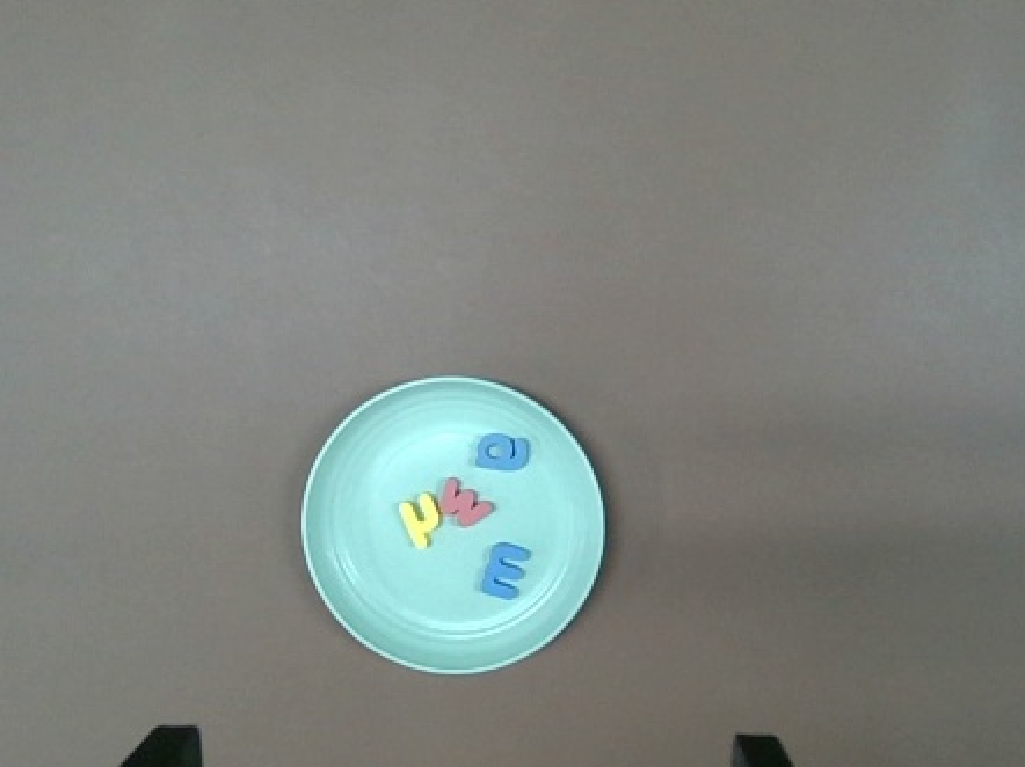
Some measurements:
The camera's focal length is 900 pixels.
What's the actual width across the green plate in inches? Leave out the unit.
7.9
